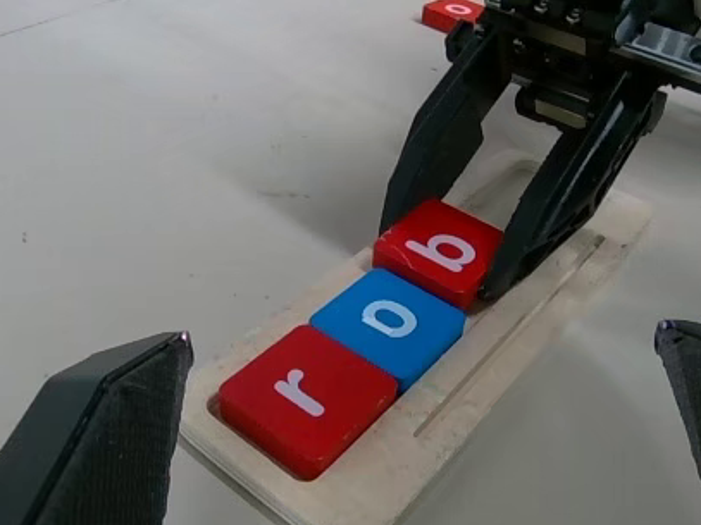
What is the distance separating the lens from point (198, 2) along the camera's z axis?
0.373 meters

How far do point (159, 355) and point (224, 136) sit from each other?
183 mm

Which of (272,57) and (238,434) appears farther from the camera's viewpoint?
(272,57)

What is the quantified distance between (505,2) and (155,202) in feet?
0.406

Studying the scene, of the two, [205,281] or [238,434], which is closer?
[238,434]

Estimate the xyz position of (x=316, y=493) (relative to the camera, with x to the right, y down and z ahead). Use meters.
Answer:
(-0.007, 0.049, 0.141)

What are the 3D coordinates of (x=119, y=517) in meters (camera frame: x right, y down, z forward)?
(-0.026, 0.028, 0.074)

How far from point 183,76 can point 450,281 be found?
0.582 feet

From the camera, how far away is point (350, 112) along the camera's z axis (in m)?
0.286

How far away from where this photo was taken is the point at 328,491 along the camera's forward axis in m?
0.141

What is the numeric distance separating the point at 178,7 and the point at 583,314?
274 mm

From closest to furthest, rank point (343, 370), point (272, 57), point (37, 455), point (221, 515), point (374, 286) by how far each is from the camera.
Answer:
1. point (37, 455)
2. point (221, 515)
3. point (343, 370)
4. point (374, 286)
5. point (272, 57)

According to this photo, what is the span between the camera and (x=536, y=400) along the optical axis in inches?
6.70

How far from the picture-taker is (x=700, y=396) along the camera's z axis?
0.291ft

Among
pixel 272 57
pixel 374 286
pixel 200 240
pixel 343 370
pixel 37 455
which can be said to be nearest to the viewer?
pixel 37 455

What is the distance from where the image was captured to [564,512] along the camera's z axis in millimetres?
145

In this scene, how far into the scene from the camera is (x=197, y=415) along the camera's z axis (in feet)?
0.518

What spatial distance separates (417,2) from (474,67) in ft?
0.685

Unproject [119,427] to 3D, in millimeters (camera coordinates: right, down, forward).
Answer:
(-26, 19, 77)

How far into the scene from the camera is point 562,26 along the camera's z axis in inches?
7.37

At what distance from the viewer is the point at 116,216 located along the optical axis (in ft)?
0.722

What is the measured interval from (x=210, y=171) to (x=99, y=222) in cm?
4.5
